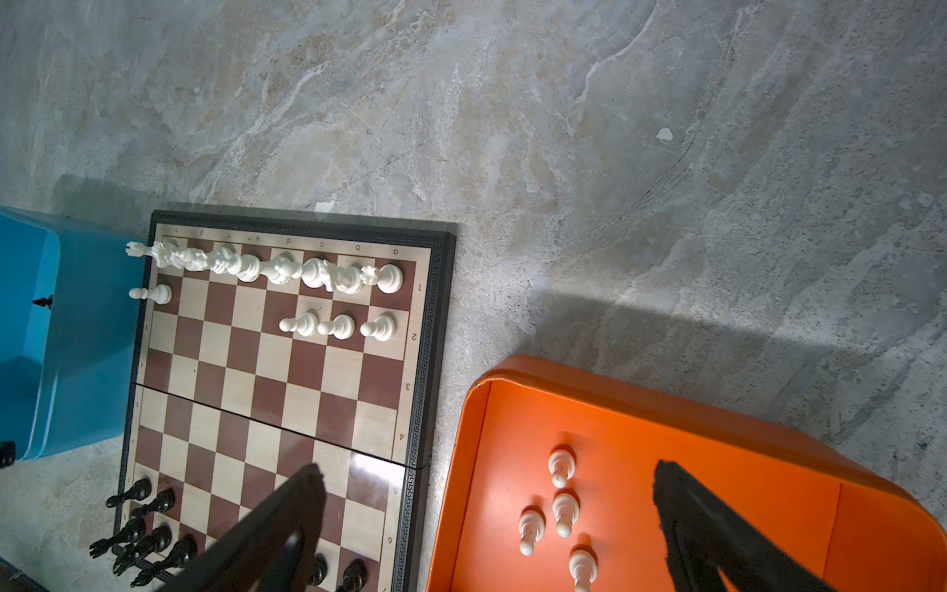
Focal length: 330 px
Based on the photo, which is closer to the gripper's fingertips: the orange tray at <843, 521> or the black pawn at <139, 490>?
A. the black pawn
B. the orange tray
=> B
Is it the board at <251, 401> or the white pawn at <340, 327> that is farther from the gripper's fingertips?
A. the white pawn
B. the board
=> B
